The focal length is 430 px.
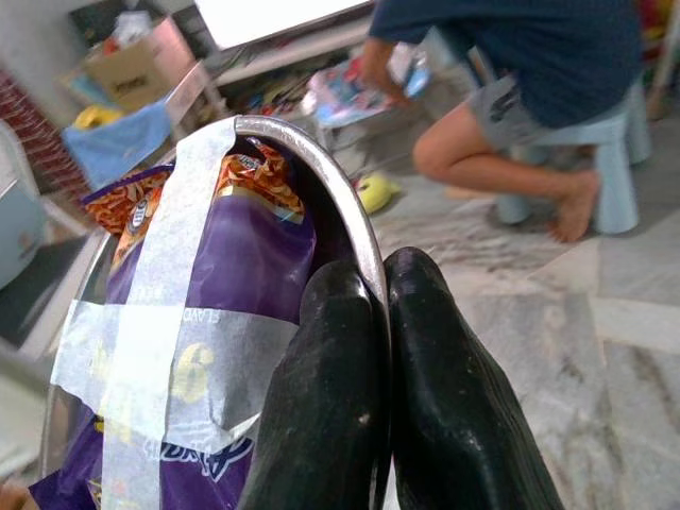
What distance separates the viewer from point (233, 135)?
0.423 ft

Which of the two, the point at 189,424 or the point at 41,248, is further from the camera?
the point at 41,248

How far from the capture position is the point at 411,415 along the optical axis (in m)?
0.061

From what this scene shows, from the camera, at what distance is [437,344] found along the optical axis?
0.064 m

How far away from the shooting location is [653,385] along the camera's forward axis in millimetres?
770

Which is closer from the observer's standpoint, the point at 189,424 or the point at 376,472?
the point at 376,472

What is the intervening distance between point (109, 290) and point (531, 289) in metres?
0.978

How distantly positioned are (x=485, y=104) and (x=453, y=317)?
92.0 centimetres

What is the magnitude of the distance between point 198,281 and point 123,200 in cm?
6.7

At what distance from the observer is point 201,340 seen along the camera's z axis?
0.342 ft

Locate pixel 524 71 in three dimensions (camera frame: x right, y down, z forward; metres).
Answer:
(0.367, -0.356, 0.857)

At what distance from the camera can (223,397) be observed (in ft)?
0.320

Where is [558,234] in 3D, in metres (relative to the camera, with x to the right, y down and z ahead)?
(0.525, -0.038, 1.036)

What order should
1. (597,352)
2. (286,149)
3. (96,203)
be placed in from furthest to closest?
(597,352), (96,203), (286,149)

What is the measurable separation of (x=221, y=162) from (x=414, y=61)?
1.351m

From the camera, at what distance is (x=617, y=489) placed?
0.690 m

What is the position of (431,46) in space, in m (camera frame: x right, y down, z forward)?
(0.188, -0.418, 0.881)

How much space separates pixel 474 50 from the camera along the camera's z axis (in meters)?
0.914

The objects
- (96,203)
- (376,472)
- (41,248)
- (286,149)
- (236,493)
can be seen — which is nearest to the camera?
(376,472)

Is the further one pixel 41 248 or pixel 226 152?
pixel 41 248

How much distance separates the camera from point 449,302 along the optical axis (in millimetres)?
74

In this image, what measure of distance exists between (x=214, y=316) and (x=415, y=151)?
0.932 meters
